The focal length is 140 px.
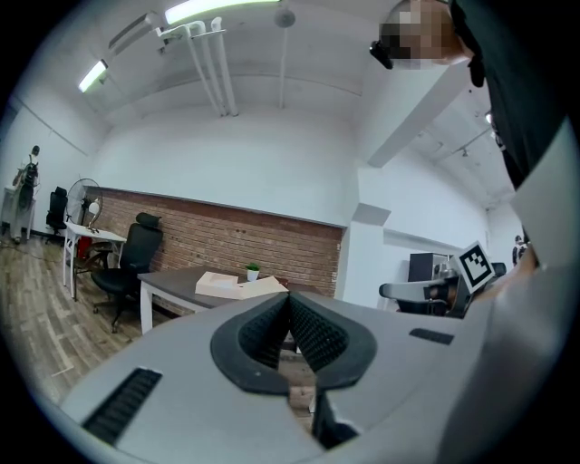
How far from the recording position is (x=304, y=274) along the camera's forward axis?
139.4 centimetres

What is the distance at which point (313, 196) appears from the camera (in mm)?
1426

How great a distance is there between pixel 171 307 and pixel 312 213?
1.91 metres

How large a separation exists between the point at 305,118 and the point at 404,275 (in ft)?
8.46

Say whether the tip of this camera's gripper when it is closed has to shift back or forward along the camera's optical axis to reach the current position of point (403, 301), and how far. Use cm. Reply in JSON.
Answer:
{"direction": "forward", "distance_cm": 5.7}

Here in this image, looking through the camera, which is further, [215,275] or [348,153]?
[348,153]

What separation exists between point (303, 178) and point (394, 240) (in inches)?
55.26

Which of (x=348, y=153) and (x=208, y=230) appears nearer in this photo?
(x=208, y=230)

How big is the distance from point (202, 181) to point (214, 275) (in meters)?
1.09

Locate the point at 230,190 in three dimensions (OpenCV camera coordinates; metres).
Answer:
(-0.623, -0.398, 1.354)

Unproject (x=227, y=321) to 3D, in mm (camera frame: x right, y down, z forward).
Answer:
(-35, 53, 65)

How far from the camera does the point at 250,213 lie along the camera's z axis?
146.9 cm

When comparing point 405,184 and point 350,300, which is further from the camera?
point 405,184

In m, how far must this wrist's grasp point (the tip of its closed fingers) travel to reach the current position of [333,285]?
1.49

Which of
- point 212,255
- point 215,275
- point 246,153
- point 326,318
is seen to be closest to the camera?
point 326,318

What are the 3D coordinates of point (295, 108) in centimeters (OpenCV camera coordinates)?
(9.7, -184.8, 170.2)

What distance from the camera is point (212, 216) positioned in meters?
1.42

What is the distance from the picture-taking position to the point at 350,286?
1.21 meters

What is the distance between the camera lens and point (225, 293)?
0.66m

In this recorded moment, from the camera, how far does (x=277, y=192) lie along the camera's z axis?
139.6 cm

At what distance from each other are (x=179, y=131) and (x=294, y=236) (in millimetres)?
2270

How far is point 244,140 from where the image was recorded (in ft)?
4.89

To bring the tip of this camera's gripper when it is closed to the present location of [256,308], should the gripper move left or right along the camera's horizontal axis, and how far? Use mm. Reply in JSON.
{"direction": "left", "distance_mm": 30}

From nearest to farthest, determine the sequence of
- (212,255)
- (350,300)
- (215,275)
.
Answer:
(215,275), (350,300), (212,255)

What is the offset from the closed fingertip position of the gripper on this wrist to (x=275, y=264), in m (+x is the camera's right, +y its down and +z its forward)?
(-0.150, 0.320, 1.279)

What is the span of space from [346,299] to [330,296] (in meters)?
0.23

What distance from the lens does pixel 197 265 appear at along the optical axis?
1.30 meters
